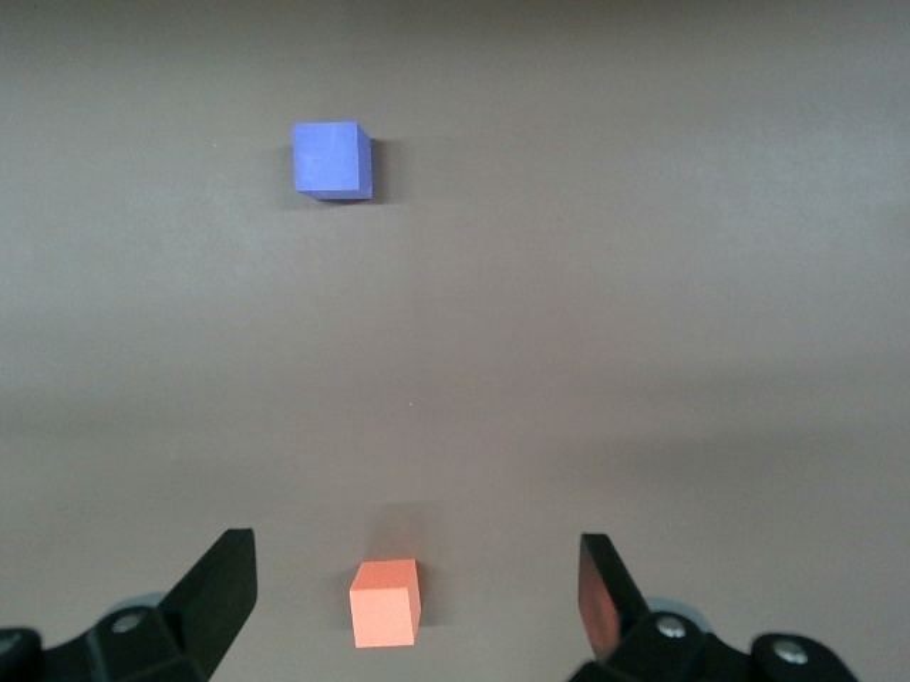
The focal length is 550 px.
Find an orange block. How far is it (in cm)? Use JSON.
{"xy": [387, 604], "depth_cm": 55.2}
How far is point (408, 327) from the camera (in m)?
0.575
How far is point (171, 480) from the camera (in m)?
0.607
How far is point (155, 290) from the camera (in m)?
0.581
